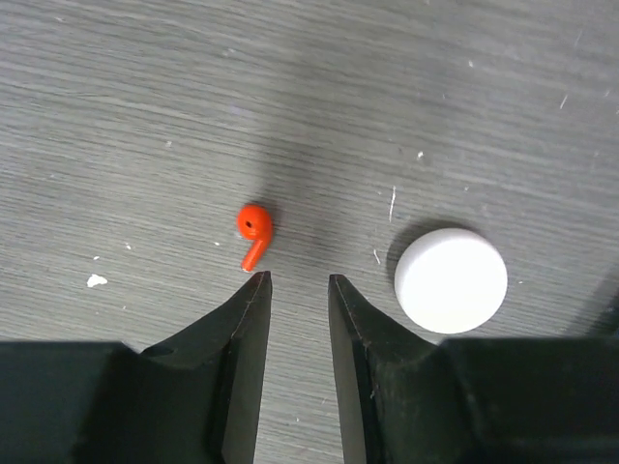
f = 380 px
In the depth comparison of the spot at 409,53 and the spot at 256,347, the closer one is the spot at 256,347.
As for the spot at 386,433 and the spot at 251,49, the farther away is the spot at 251,49.
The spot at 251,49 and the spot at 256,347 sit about 12.2 centimeters from each other.
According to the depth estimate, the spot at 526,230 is 17.6 centimeters from the camera.
